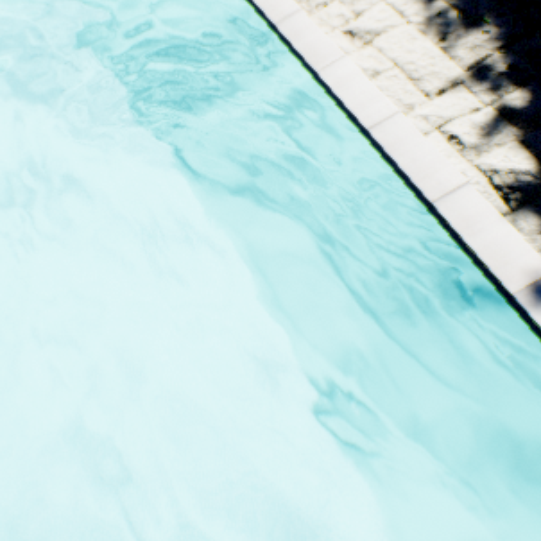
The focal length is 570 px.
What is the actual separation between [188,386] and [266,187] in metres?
2.79

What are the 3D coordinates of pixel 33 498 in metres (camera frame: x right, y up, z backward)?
(-2.76, -2.58, -6.80)

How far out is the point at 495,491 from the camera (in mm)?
5785

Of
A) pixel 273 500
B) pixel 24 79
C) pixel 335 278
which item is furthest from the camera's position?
pixel 24 79

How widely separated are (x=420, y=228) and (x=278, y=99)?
3.75 meters

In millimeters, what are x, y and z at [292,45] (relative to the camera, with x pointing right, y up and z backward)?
(217, 2182, -5343)

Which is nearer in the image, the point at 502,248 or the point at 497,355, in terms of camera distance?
the point at 502,248

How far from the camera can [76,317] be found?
25.4 ft

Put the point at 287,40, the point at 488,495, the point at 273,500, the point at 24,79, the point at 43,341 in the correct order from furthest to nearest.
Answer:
1. the point at 24,79
2. the point at 43,341
3. the point at 273,500
4. the point at 488,495
5. the point at 287,40

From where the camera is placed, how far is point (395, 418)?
6.23 metres

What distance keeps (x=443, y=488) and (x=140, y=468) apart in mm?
3089

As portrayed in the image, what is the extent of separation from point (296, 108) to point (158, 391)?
3.91 metres

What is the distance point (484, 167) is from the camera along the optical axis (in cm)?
445

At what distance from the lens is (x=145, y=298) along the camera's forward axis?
7578 mm

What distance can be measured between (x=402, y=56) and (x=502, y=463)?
3761mm

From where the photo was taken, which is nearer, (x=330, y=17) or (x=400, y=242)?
(x=330, y=17)

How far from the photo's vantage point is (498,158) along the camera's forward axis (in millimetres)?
4446

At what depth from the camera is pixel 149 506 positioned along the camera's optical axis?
6.45m

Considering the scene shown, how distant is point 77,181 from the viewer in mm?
8866

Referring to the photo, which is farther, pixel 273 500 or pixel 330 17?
pixel 273 500

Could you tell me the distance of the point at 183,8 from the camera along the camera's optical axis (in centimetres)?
1017

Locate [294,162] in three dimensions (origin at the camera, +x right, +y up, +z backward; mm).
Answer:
(316, 1531, -7910)

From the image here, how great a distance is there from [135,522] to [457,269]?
421 cm
